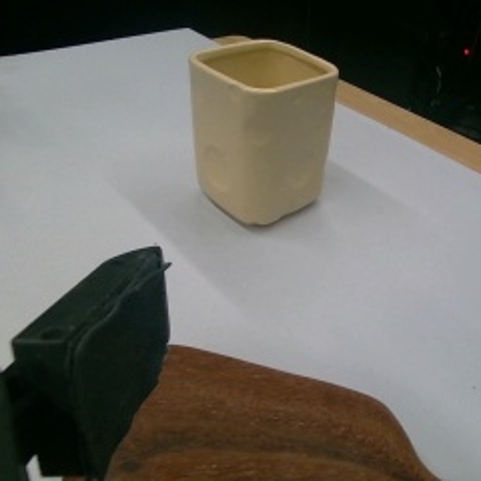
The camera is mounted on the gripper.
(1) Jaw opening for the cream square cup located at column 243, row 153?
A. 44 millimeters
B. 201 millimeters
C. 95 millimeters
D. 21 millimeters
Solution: C
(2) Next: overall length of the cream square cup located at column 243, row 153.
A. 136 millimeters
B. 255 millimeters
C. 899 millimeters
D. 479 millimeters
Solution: A
